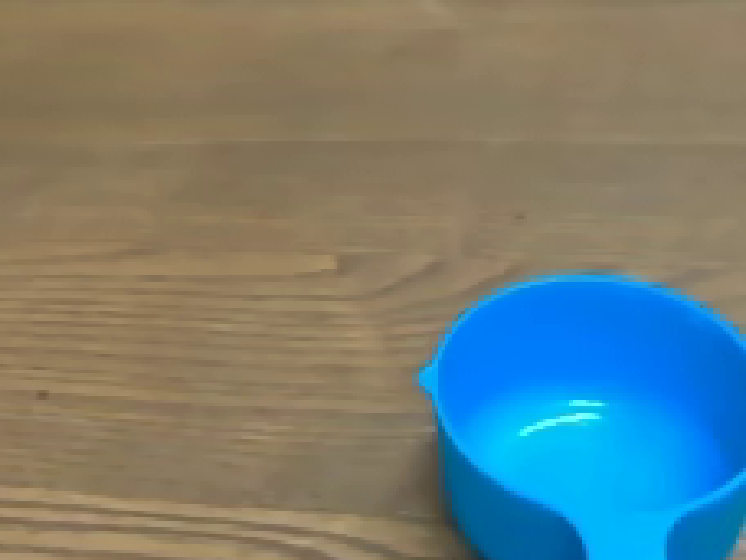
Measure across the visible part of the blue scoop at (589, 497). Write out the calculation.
Real size ≈ 7.2 cm
Endpoints: (443, 466), (740, 530)
Size in pixels = √((740 - 443)² + (530 - 466)²) = 304 px
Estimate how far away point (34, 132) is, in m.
0.509
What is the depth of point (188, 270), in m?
0.405
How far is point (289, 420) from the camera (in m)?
0.335
